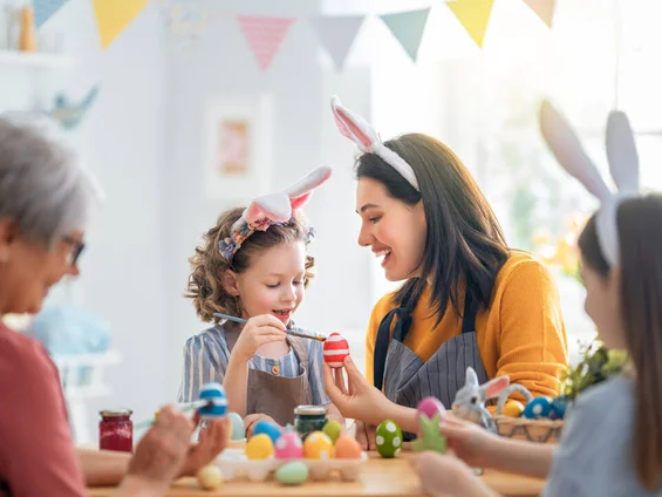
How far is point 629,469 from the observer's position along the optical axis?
117 centimetres

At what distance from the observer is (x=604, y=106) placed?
173 inches

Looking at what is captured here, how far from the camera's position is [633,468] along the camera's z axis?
1167mm

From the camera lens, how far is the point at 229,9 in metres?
4.52

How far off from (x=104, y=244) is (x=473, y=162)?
181 cm

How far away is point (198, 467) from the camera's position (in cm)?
156

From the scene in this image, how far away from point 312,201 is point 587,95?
136 cm

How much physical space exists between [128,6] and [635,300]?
214cm

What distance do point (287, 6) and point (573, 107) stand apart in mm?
1399

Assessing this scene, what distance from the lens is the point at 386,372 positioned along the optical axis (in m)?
2.23

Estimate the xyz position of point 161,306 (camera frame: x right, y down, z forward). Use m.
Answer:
(-0.83, 0.28, 4.69)

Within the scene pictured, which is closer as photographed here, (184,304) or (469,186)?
(469,186)

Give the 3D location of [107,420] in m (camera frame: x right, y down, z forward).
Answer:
(-0.42, 0.32, 1.78)

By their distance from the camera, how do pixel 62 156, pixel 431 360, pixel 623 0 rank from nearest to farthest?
pixel 62 156 < pixel 431 360 < pixel 623 0

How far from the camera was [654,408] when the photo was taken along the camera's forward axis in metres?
1.16

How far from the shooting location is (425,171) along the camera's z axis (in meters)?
2.21

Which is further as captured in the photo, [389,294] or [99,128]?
[99,128]

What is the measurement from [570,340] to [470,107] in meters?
1.21

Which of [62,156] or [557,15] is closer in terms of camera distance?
[62,156]

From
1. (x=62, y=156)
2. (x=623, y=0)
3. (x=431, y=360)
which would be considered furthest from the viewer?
(x=623, y=0)

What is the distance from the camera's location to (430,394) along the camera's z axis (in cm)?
205

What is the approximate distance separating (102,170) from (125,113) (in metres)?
0.30

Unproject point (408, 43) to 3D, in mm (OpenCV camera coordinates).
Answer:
(255, -675, 3158)
